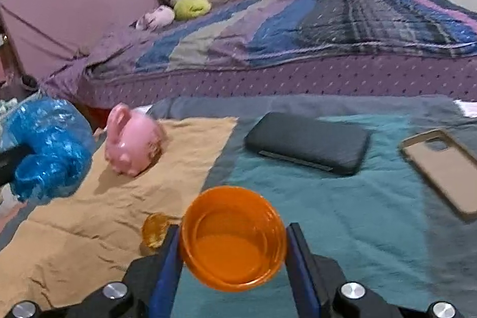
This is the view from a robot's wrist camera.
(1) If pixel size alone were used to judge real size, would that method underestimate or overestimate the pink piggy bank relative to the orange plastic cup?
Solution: underestimate
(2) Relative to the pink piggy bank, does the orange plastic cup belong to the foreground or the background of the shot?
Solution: the foreground
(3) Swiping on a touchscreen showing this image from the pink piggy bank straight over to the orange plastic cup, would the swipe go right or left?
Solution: right
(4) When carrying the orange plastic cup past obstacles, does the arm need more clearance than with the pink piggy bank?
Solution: no
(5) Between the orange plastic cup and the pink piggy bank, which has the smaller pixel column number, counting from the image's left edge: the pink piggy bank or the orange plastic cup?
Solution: the pink piggy bank
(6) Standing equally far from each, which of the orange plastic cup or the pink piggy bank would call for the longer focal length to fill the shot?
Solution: the orange plastic cup
